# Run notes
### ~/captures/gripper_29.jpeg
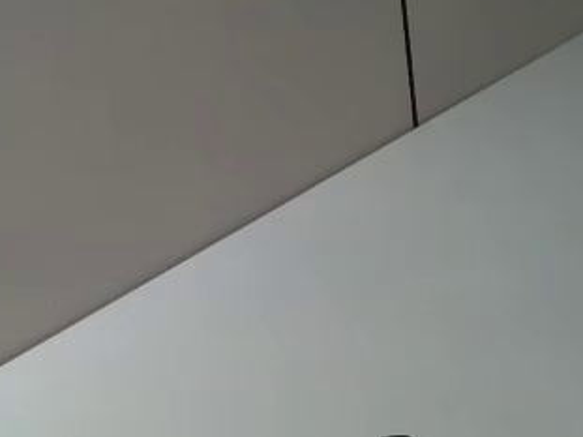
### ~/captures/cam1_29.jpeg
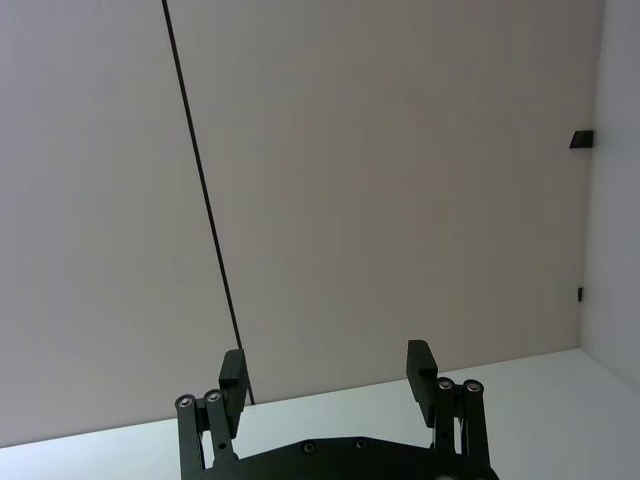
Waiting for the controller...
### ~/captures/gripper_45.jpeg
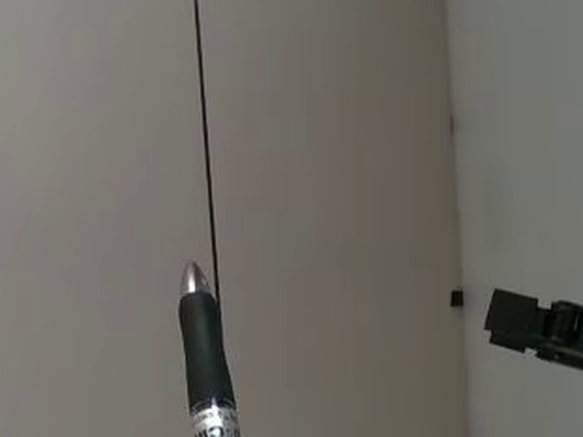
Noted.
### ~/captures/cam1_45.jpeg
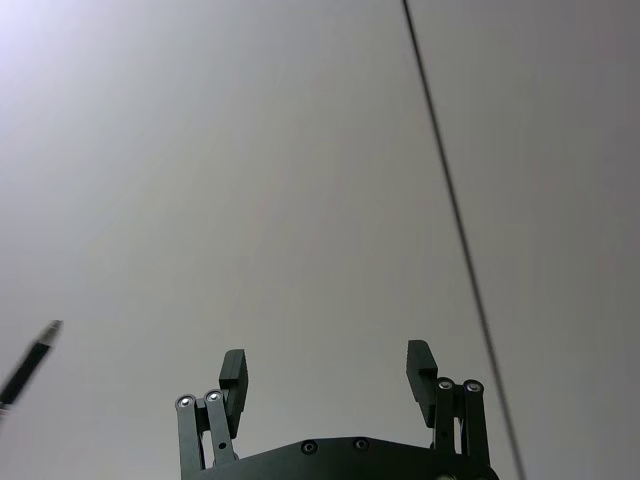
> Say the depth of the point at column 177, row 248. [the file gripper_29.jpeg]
419 mm
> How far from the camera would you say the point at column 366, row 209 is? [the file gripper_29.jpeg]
442 mm
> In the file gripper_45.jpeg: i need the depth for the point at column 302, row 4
692 mm
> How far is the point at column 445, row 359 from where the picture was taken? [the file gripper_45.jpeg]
894 mm
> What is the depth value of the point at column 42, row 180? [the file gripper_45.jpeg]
441 mm
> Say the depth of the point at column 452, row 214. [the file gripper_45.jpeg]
924 mm
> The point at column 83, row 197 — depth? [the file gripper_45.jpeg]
466 mm
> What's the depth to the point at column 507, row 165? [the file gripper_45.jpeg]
867 mm
